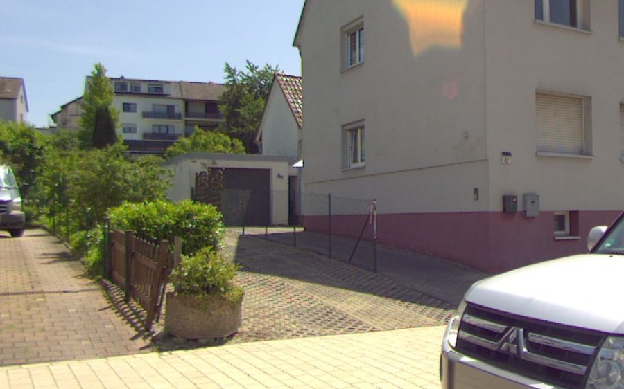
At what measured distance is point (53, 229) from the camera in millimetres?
19992

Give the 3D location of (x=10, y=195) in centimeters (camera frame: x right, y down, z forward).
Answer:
(-775, 4, 1958)

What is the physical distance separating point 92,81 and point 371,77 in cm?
7313

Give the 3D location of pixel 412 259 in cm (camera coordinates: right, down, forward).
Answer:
(207, 128, 1392)

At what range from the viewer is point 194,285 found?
791 cm

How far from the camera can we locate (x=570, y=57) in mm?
14439

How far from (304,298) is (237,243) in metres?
6.22

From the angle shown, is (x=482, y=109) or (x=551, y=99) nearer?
(x=482, y=109)

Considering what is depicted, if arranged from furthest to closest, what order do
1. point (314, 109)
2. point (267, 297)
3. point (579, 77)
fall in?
point (314, 109), point (579, 77), point (267, 297)

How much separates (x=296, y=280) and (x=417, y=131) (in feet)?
19.1

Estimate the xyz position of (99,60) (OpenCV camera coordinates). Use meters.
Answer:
(-24.21, -15.05, 85.49)

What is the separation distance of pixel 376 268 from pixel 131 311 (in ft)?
17.1

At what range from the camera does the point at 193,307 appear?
7632 millimetres

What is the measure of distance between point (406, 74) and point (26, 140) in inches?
699

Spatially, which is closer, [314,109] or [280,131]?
[314,109]

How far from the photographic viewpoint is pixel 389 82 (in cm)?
1691

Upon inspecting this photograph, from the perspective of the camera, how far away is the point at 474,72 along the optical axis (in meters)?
13.6

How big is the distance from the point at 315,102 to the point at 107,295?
12749mm

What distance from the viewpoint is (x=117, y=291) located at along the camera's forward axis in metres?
9.93

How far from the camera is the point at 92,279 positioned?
10619 mm

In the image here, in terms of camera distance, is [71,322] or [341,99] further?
[341,99]

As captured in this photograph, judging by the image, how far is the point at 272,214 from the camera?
2735 centimetres

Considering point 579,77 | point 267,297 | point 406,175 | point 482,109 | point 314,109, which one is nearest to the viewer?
point 267,297
